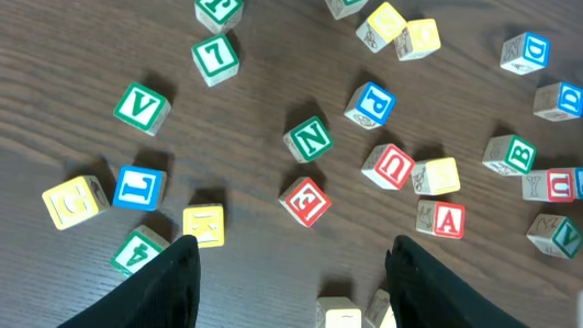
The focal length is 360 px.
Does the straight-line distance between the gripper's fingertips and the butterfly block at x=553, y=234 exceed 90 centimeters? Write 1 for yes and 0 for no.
0

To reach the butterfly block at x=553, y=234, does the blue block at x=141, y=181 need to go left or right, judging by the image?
right

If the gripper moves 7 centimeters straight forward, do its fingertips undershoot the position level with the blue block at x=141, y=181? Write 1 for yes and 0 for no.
1

